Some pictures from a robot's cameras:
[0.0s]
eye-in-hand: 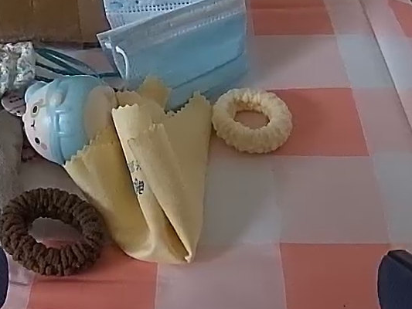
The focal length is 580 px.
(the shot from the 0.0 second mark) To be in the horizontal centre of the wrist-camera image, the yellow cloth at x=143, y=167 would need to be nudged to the right.
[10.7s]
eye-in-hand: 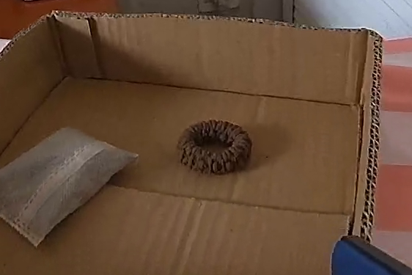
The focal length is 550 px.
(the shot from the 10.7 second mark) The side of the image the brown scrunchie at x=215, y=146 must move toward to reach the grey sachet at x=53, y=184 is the left.
